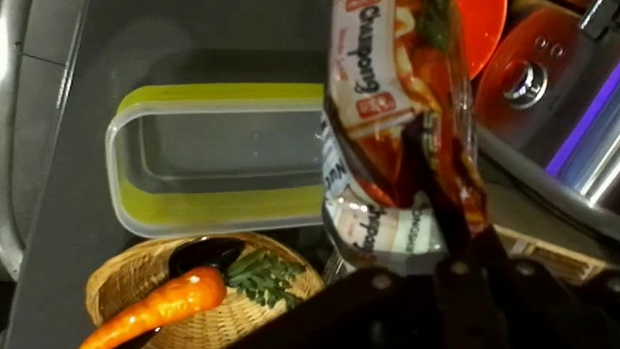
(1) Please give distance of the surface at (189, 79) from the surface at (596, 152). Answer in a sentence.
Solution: Between the surface at (189, 79) and the surface at (596, 152), the distance is 320mm.
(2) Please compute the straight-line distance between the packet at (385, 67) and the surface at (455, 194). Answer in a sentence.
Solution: Taking depth into account, the packet at (385, 67) and the surface at (455, 194) are 40mm apart.
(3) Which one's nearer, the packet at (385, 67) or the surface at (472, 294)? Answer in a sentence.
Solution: In the depth comparison of the packet at (385, 67) and the surface at (472, 294), the closer one is the surface at (472, 294).
